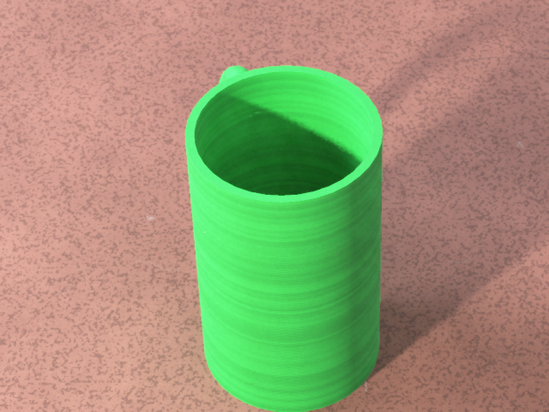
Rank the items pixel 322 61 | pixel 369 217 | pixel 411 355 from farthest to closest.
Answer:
pixel 322 61
pixel 411 355
pixel 369 217

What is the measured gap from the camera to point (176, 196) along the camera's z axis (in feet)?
2.463

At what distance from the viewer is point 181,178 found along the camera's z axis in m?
0.757

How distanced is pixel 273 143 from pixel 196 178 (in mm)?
59

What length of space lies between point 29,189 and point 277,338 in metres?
0.159

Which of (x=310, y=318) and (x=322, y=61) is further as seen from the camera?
(x=322, y=61)

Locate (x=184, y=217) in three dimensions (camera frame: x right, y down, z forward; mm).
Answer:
(-36, 5, 742)

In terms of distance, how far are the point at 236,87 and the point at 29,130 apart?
0.556 ft

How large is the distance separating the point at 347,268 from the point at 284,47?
0.205 m

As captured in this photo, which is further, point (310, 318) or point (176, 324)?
point (176, 324)

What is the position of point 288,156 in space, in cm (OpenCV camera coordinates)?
(0.5, -1.8, 66.7)

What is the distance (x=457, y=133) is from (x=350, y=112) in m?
0.142

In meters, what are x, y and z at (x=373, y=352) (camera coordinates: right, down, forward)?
(0.036, 0.053, 0.679)

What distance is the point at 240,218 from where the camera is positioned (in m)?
0.605

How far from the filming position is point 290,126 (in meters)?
0.657

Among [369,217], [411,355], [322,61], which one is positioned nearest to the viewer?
[369,217]

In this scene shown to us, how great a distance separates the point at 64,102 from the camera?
0.791m

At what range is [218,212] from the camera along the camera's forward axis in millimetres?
610

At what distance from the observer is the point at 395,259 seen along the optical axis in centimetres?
72.3

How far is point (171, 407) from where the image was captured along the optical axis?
67.6 centimetres

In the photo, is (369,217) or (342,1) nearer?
(369,217)

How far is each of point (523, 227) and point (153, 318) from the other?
0.492 ft

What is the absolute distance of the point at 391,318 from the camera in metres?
0.702
